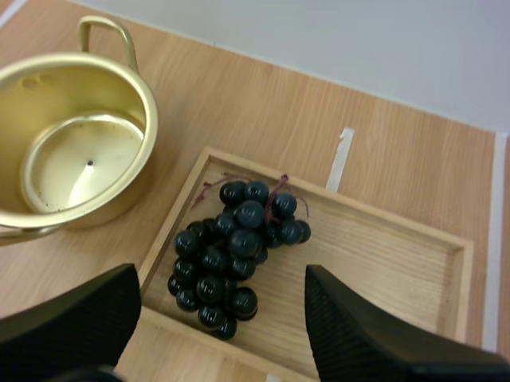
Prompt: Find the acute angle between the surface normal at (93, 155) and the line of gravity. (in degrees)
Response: 2

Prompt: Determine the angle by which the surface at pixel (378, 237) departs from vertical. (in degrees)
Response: 89

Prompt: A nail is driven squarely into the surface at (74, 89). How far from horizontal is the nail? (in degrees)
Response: 9

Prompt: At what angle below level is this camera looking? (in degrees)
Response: 67

